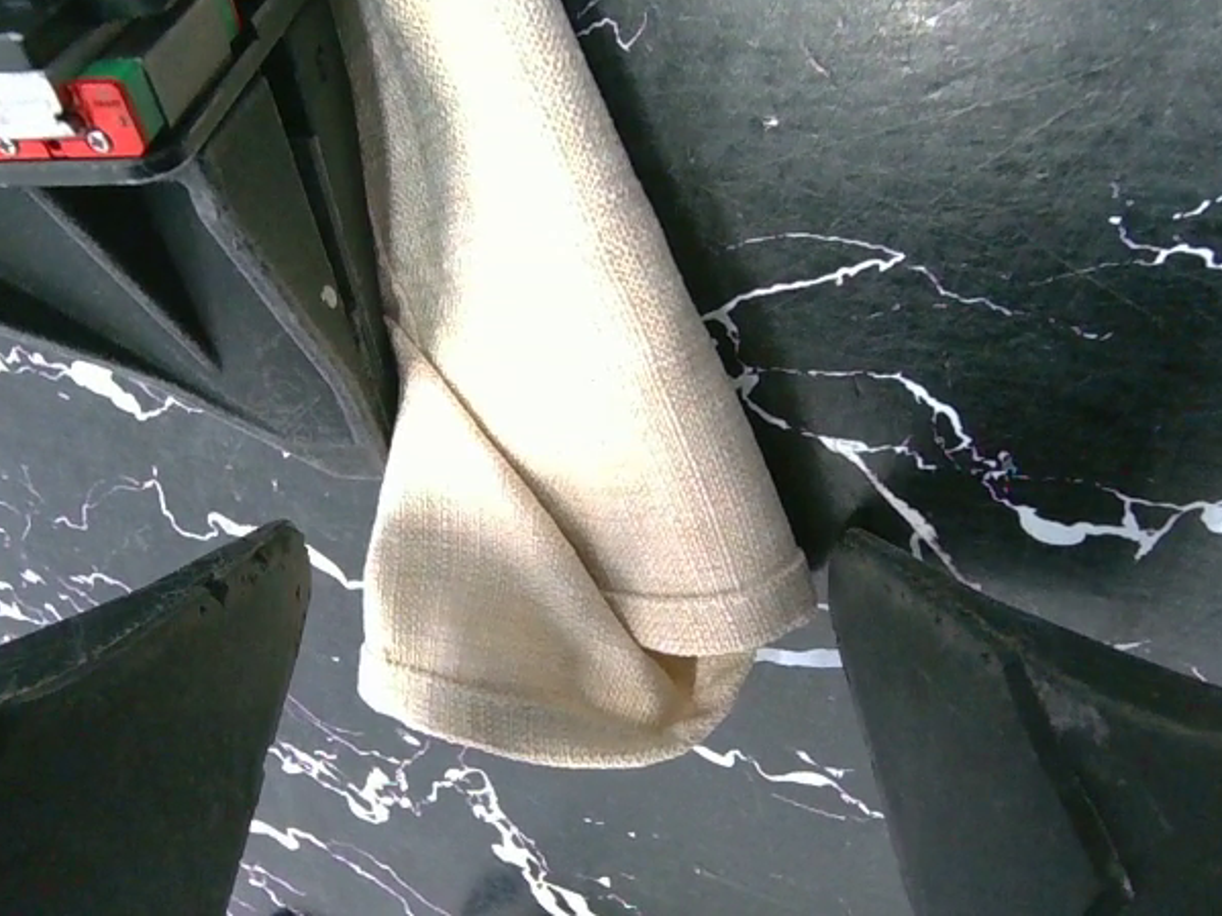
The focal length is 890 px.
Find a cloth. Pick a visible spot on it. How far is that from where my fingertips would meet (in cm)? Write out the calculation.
Where the fingertips would meet: at (567, 540), depth ≈ 14.9 cm
Cloth: at (588, 568), depth ≈ 15.2 cm
Forward = object depth - fingertip depth = 15.2 - 14.9 = 0.3 cm
Right of the fingertips ≈ 0.4 cm
Down from the fingertips ≈ 0.5 cm
Straight-line distance = √(forward² + right² + down²) = √(0.3² + 0.4² + 0.5²) = 0.7 cm
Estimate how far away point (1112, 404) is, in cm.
12.0
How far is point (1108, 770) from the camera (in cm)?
7.2
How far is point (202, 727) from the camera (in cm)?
10.7
